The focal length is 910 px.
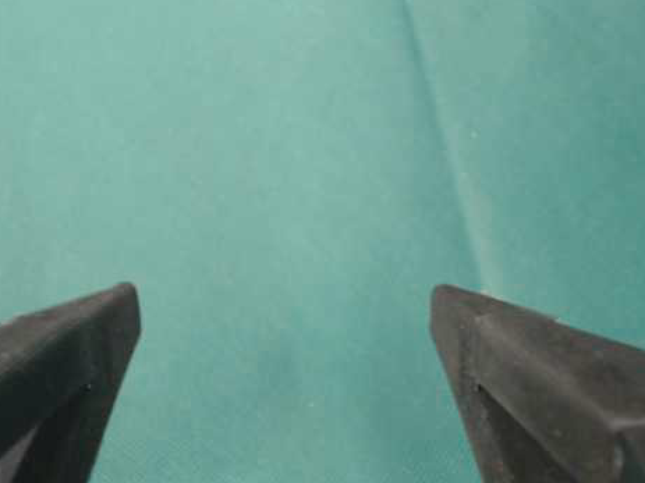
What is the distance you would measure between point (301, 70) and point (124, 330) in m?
0.205

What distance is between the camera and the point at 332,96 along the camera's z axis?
0.330 m

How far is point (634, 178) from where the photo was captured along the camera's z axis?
0.323 m

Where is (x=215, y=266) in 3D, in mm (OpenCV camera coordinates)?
(-34, 8, 289)

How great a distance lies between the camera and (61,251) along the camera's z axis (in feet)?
0.938

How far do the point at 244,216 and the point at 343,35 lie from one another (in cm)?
9.0

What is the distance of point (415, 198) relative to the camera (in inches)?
12.20

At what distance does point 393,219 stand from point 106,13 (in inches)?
5.30

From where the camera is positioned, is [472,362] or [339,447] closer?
[472,362]

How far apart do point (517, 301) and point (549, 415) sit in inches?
7.57

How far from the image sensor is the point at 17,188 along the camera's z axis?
11.70 inches

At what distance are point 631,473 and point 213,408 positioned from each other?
19.3 cm

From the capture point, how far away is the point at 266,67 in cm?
33.4

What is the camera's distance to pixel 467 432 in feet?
0.455

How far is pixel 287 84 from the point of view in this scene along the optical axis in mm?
331

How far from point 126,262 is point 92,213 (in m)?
0.022

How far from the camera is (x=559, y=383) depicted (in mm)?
100

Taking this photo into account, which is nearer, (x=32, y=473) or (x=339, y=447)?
(x=32, y=473)

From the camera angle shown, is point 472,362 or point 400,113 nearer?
point 472,362

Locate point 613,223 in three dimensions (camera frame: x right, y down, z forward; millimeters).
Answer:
(99, -6, 311)

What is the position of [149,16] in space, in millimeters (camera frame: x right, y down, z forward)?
(-65, -85, 342)
